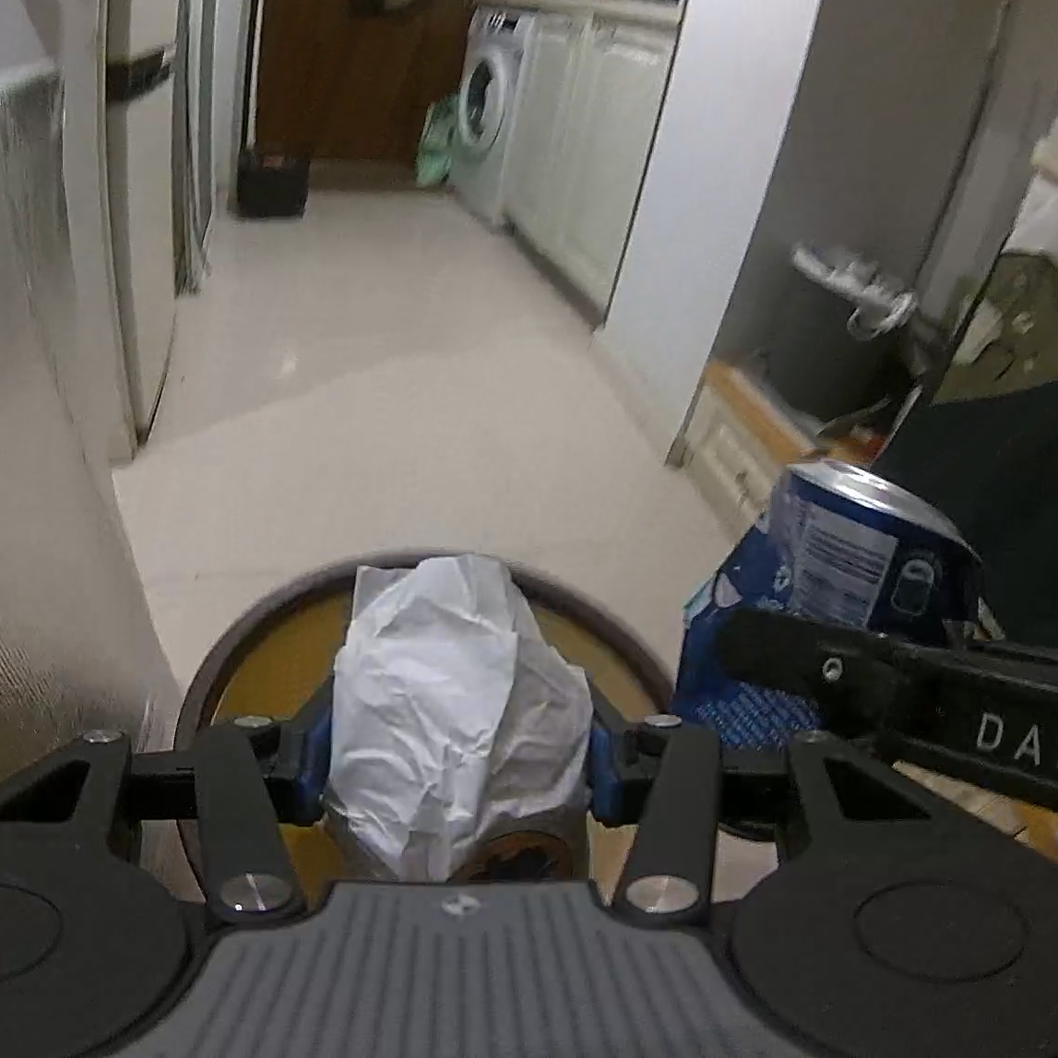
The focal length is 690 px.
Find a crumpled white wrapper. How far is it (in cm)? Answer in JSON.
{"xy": [451, 707], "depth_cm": 11.0}
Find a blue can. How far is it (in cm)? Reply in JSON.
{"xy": [847, 569], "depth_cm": 15.0}
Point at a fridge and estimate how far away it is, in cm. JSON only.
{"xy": [137, 164], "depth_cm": 94.7}
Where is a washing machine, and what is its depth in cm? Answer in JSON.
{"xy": [493, 113], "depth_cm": 215.3}
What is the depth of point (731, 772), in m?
0.093
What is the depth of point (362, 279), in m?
1.901
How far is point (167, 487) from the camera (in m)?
1.151
